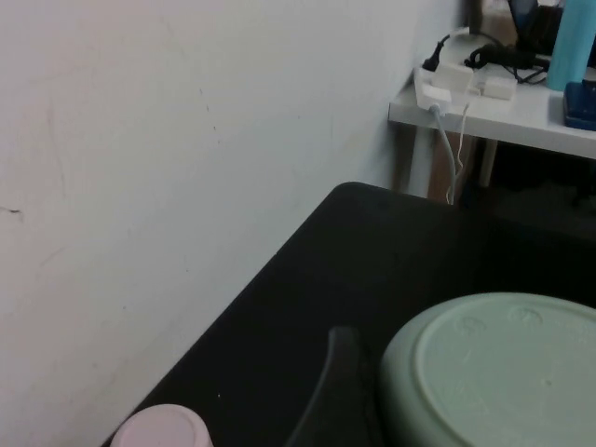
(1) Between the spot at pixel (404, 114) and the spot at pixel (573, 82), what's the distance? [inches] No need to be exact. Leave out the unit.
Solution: 12
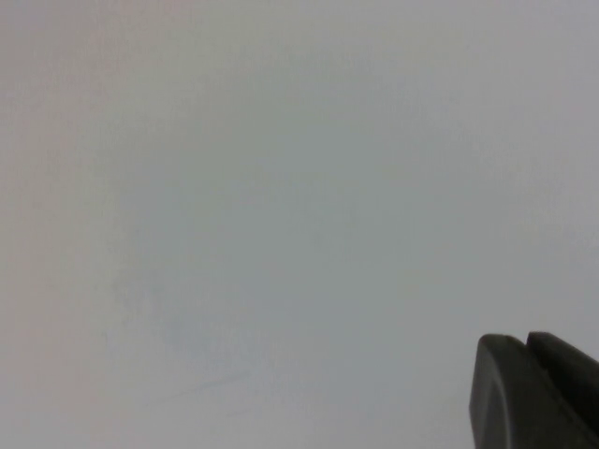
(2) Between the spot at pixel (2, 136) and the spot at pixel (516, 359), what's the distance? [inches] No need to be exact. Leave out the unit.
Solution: 15
